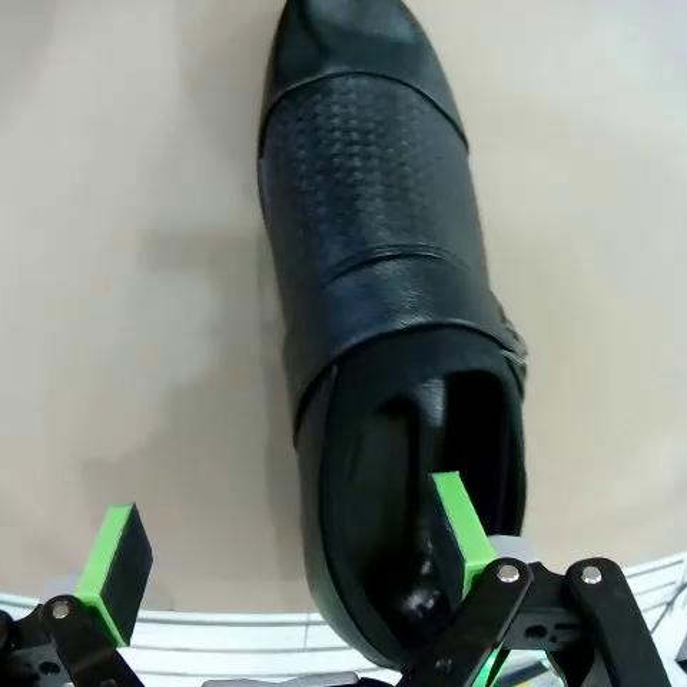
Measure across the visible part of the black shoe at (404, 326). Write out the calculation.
Real span ≈ 6.5 cm
Opposite edges: (286, 341), (503, 314)
Apparent span = √((503 - 286)² + (341 - 314)²) = 219 px
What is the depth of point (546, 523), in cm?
24.9
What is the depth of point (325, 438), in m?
0.13
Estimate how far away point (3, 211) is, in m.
0.19
